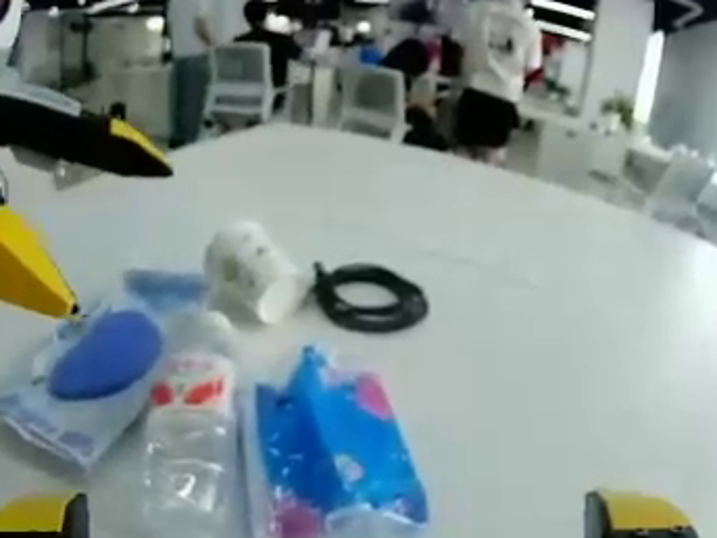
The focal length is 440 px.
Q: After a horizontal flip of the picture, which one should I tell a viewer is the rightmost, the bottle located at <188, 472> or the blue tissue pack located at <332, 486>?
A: the bottle
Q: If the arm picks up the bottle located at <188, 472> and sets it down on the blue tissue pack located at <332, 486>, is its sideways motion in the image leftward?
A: no
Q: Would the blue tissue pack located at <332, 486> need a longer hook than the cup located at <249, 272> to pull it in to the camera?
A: no
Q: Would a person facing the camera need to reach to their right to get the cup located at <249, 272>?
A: yes
